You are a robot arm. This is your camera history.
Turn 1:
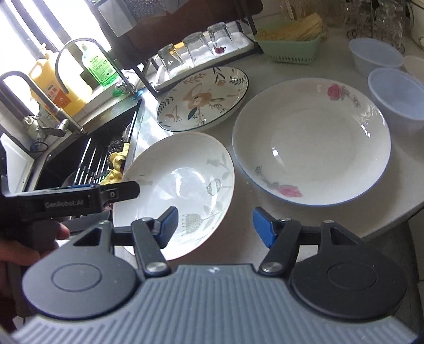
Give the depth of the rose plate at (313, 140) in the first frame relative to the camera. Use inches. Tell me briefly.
9 inches, roughly.

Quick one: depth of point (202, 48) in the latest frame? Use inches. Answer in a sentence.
It's about 17 inches away.

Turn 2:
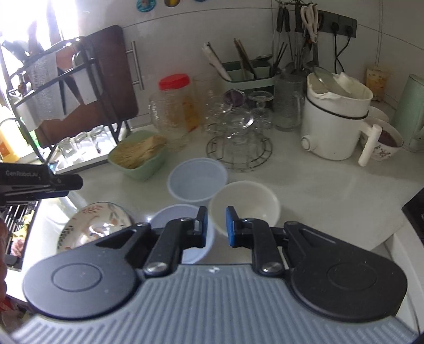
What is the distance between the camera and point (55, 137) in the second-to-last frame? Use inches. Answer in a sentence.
It's 28 inches away.

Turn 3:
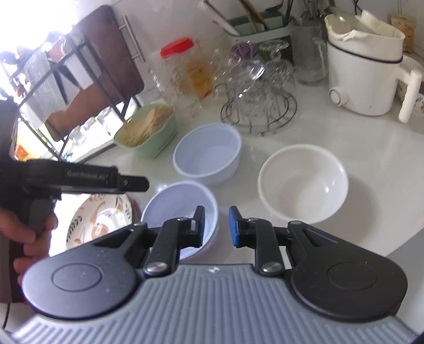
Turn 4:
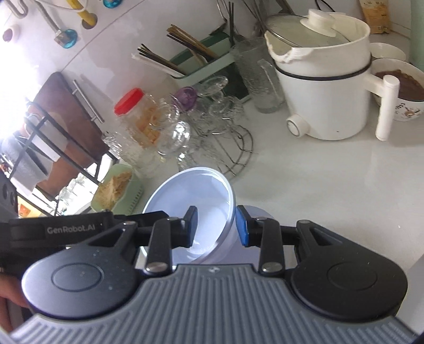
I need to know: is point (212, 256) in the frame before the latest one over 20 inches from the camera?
No.

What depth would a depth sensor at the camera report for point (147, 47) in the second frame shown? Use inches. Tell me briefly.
Somewhere near 19 inches.

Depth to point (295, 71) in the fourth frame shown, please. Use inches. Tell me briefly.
Around 9 inches.

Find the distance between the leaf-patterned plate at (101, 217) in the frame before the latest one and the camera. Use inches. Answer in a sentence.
It's about 13 inches away.

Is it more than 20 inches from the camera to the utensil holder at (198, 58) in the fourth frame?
No.

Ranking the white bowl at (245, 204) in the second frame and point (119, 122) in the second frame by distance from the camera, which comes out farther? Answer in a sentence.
Point (119, 122) in the second frame is the farther one.

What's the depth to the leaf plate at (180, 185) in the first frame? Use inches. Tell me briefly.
11 inches from the camera.

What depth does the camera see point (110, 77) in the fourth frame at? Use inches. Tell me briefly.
Depth: 17 inches.

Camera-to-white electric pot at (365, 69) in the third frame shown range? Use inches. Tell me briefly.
Somewhere near 9 inches.

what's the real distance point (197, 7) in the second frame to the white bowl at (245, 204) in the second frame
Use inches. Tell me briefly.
About 21 inches.

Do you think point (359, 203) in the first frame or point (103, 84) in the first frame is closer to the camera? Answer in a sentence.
I'd say point (359, 203) in the first frame.

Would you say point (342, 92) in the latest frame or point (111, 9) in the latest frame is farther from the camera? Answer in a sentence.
The farther one is point (111, 9) in the latest frame.

